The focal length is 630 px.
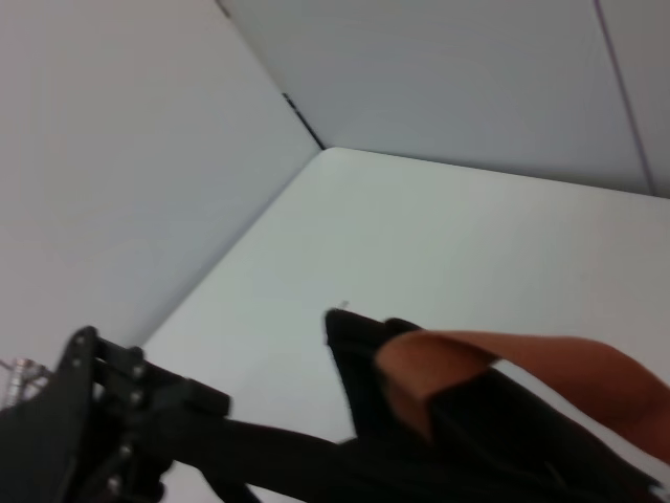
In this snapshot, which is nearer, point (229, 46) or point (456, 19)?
point (456, 19)

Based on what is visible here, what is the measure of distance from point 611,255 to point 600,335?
69 millimetres

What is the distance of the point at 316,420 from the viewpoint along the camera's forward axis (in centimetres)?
50.0

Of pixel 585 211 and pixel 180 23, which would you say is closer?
pixel 585 211

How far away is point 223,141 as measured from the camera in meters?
0.704

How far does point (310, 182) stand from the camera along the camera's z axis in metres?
0.752

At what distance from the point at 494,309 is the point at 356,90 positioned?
276mm

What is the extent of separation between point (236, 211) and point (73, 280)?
0.635 feet

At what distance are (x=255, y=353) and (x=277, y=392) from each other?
0.203 ft

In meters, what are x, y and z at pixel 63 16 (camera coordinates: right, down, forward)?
(-0.244, -0.207, 0.560)

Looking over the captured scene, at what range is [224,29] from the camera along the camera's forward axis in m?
0.669

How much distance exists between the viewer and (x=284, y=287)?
0.641 metres

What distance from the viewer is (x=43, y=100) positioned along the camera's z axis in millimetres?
567

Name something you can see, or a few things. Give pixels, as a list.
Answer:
- strap (571, 405)

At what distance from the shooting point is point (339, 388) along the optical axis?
51.0 cm

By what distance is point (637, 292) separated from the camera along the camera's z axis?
426 mm

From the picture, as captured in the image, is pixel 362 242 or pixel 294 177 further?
pixel 294 177

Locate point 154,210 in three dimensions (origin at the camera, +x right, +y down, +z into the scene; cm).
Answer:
(-19.8, -4.6, 66.9)
